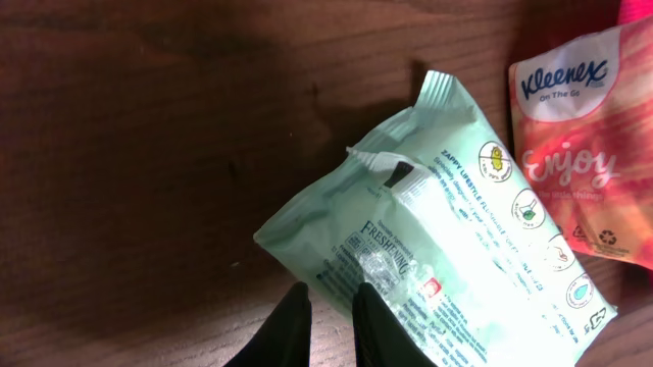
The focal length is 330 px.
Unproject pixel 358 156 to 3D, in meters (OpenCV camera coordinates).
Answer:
(0.009, -0.008, 0.100)

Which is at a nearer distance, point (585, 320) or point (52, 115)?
point (52, 115)

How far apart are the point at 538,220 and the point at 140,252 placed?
0.413ft

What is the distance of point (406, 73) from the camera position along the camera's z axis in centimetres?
12.3

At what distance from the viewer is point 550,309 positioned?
4.49 inches

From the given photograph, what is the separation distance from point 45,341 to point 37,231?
0.032 m

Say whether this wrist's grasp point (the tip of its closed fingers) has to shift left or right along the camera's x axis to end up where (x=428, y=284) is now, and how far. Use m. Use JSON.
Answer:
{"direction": "right", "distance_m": 0.031}

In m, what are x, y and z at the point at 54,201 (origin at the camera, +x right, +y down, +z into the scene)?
(-0.079, 0.005, 0.095)

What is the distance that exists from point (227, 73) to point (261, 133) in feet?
0.071

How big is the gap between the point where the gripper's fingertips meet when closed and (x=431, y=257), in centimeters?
3.4

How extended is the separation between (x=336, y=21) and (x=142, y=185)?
83 mm

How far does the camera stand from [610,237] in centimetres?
10.4

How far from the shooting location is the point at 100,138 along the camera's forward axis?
97mm

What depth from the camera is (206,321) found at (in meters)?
0.107

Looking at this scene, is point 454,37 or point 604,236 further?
point 454,37

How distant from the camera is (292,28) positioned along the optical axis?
111 millimetres

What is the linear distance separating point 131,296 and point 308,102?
0.273 ft

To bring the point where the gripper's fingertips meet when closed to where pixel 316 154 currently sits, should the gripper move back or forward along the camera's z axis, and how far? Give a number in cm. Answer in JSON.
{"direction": "forward", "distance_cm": 1.9}

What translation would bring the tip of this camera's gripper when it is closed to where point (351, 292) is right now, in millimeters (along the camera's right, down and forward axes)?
(7, -2, 1)

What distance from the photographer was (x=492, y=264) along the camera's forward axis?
104 millimetres

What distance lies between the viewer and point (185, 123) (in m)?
0.103

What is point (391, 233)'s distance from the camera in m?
0.095

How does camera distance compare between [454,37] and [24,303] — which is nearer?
[24,303]

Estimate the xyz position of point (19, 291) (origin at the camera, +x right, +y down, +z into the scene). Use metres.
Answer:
(-0.088, 0.030, 0.093)
